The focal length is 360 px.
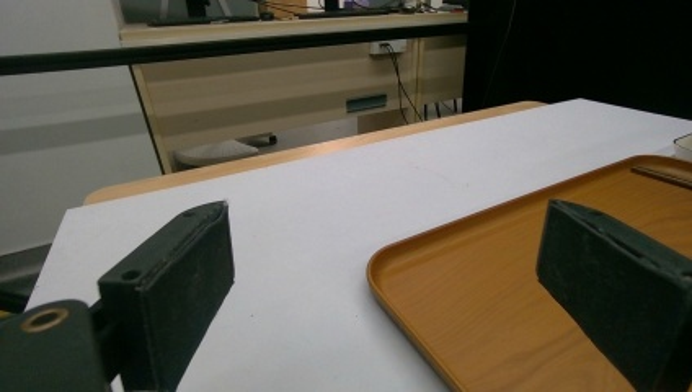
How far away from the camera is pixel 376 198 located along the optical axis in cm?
34.6

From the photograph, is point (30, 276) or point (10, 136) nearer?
point (10, 136)

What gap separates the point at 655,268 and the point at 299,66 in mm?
1433

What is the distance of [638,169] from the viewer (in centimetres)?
36.8

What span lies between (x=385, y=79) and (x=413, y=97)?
176 millimetres

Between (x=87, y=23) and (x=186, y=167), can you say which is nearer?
(x=87, y=23)

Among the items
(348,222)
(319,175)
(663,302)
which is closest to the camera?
(663,302)

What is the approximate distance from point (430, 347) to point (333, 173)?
0.249 metres

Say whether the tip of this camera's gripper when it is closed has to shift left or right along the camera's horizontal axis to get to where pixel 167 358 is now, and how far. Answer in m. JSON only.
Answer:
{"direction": "left", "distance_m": 0.043}

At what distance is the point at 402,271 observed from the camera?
24.6 centimetres

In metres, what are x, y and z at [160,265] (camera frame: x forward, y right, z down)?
(0.065, -0.034, 0.013)

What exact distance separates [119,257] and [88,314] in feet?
0.848

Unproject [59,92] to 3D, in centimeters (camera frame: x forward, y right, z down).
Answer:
(106.0, -86.7, -31.3)

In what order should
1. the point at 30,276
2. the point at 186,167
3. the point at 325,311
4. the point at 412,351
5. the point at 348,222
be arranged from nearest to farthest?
the point at 412,351, the point at 325,311, the point at 348,222, the point at 30,276, the point at 186,167

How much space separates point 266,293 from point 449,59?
1655 mm

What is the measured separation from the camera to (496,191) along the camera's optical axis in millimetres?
349

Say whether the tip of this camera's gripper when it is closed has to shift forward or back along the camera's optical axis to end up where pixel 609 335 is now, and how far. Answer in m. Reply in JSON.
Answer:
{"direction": "back", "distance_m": 0.041}

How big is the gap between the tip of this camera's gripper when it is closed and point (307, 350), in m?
0.118

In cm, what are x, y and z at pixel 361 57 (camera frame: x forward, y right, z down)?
(146.9, 6.1, -57.2)

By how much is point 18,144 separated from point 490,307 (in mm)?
1384

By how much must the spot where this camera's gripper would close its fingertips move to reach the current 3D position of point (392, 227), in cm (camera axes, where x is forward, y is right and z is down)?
(18.7, 2.9, 2.0)

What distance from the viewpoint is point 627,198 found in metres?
0.321

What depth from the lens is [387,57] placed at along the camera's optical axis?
4.986ft

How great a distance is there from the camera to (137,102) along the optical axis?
1.164m

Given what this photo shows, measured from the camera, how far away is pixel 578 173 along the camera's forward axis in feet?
1.231

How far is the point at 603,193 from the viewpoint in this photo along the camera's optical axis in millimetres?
331

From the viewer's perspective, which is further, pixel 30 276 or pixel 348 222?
pixel 30 276
